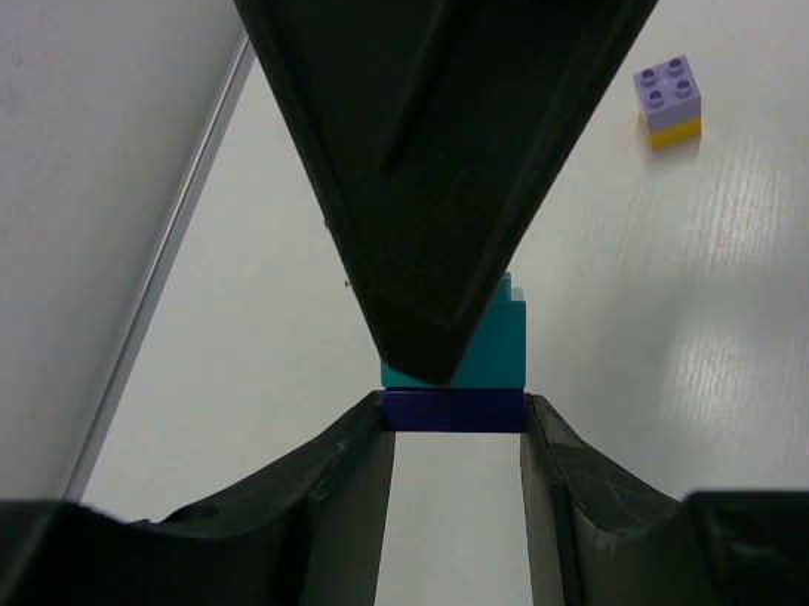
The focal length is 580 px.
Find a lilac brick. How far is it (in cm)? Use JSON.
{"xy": [670, 98], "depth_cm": 33.7}
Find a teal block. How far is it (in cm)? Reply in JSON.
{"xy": [495, 359], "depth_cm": 12.4}
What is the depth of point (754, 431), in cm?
30.7
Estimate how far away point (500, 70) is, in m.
0.08
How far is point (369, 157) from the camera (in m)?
0.08
